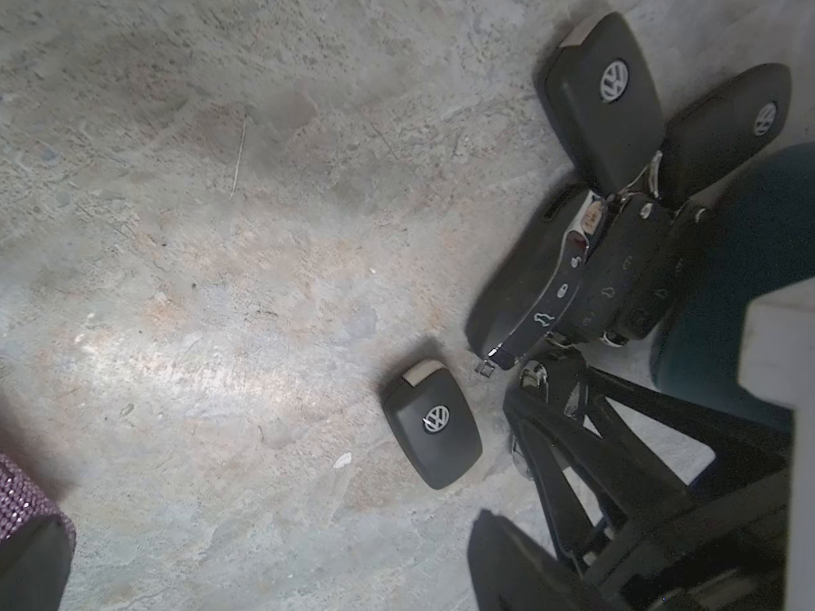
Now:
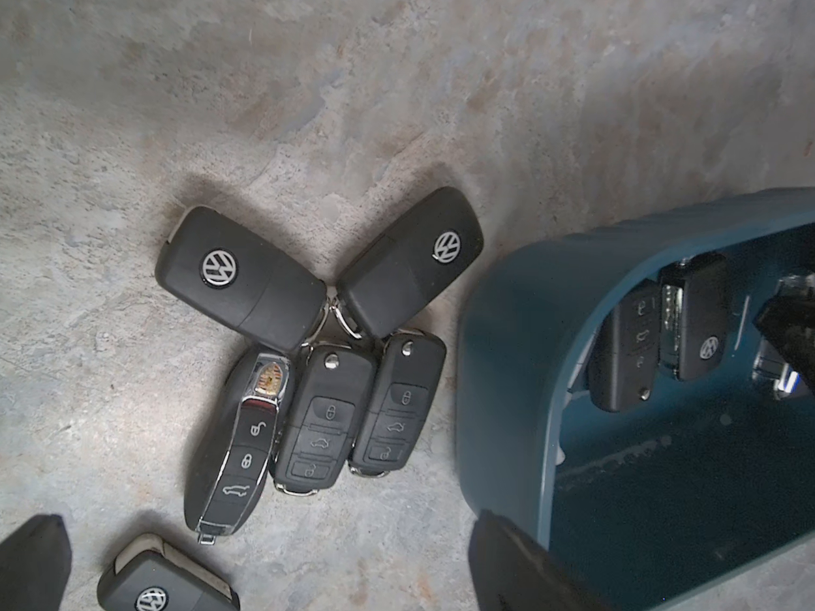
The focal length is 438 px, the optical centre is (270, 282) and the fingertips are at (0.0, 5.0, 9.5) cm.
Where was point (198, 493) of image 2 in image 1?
[507, 318]
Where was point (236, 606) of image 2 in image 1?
[477, 448]
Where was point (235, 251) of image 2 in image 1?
[631, 67]
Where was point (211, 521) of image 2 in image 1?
[507, 348]
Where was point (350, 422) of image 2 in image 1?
[634, 278]
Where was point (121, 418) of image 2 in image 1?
[446, 234]
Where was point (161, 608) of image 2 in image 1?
[442, 427]
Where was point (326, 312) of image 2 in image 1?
[650, 163]
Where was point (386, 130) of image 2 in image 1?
out of view
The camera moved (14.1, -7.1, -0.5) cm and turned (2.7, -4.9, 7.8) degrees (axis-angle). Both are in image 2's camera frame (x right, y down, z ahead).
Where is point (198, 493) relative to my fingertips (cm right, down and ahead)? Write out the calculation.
Match in image 1: (507, 318)
Lens distortion: small
Corrected for the turn = (507, 318) rotated by (-2.7, 4.9, -7.8) degrees = (563, 304)
Disparity in x = 563 - 198 = 365 px
Pixels from centre = 563 - 270 = 293 px
Depth = (focal length * move right - pixels from centre * move ahead) / disparity = (438 * 14.1 - 293 * (-0.5)) / 365 = (6175.8 - (-146.5)) / 365 = 6322.3 / 365 = 17.3 cm
Right of the camera ≈ -2.9 cm
Down from the camera ≈ 7.8 cm
From the fingertips = (right, down, depth) - fingertips = (-2.9, 7.8, 17.3) - (0.0, 5.0, 9.5) = (-2.9, 2.8, 7.8) cm
Would the fingertips close on that exact spot? no
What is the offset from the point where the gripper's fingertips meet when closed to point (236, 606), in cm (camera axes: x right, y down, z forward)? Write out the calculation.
Match in image 1: (477, 448)
Lens distortion: small
Corrected for the turn = (477, 448) rotated by (-2.7, 4.9, -7.8) degrees = (553, 446)
Disparity in x = 553 - 236 = 317 px
Pixels from centre = 553 - 270 = 283 px
Depth = (focal length * move right - pixels from centre * move ahead) / disparity = (438 * 14.1 - 283 * (-0.5)) / 317 = (6175.8 - (-141.5)) / 317 = 6317.3 / 317 = 19.9 cm
Right of the camera ≈ -1.5 cm
Down from the camera ≈ 13.7 cm
From the fingertips = (right, down, depth) - fingertips = (-1.5, 13.7, 19.9) - (0.0, 5.0, 9.5) = (-1.5, 8.7, 10.4) cm
Would the fingertips close on that exact spot? no
